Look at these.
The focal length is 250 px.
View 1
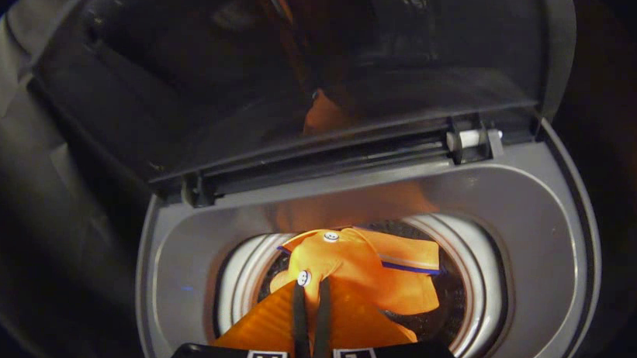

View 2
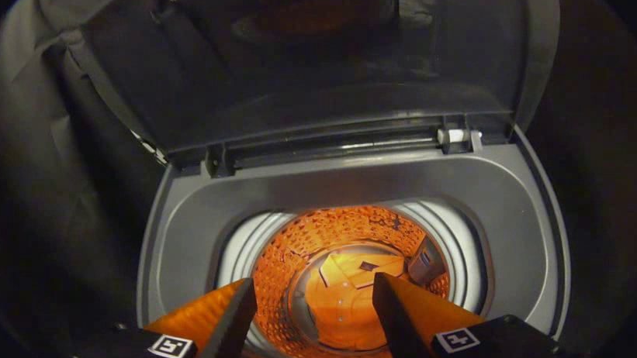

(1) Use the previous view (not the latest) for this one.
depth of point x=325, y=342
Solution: I'd say 7.6 cm.
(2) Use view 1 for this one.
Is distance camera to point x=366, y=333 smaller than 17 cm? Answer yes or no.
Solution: yes
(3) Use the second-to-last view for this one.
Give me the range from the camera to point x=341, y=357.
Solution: Somewhere near 6.2 cm.
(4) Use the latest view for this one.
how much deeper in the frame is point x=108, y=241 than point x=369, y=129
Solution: Roughly 20.3 cm farther from the camera.
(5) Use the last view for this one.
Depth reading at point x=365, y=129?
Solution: The camera is 26.5 cm from point x=365, y=129.
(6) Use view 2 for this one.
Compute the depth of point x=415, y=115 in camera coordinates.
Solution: Looks like 24.8 cm.
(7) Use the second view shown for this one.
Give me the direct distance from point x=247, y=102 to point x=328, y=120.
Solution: Around 9.2 cm.
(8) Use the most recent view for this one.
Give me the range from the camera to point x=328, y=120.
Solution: 26.5 cm, roughly.
